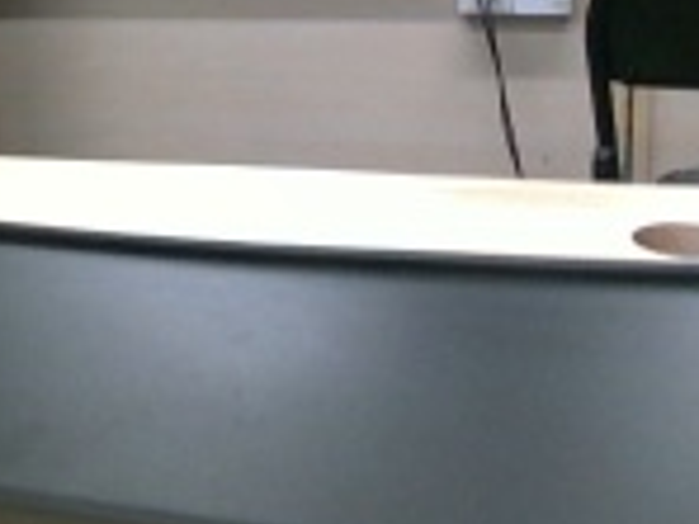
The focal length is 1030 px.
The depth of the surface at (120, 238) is eighteen inches.
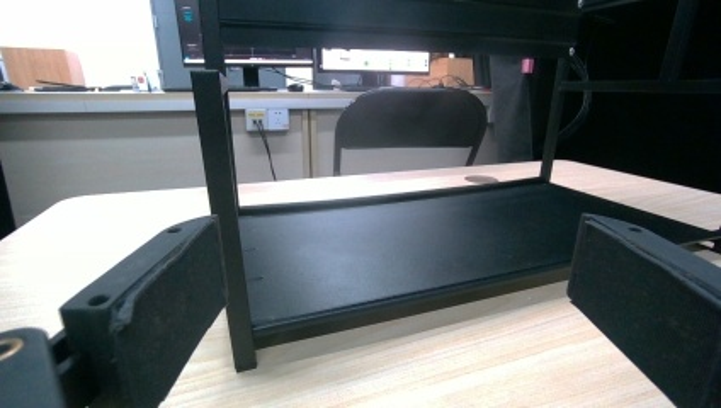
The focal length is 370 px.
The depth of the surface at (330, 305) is nine inches.
